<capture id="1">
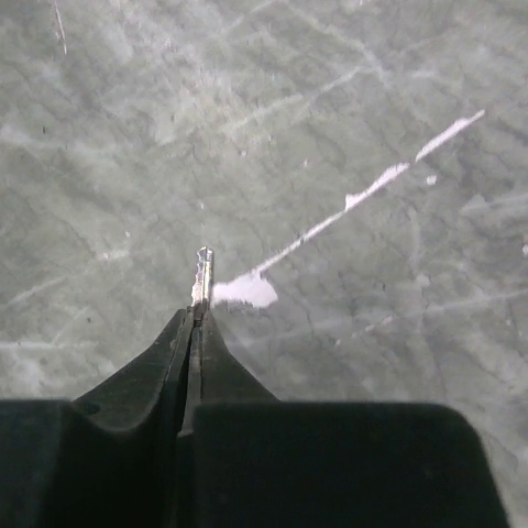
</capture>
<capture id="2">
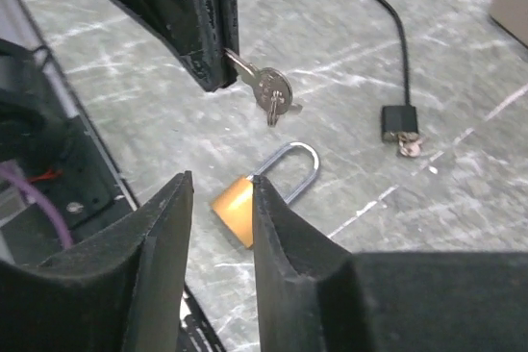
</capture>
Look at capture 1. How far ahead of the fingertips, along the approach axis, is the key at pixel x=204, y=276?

1.5 cm.

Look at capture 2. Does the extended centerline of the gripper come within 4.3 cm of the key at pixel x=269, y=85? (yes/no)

Yes.

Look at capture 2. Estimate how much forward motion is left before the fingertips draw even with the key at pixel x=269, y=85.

3.5 cm.

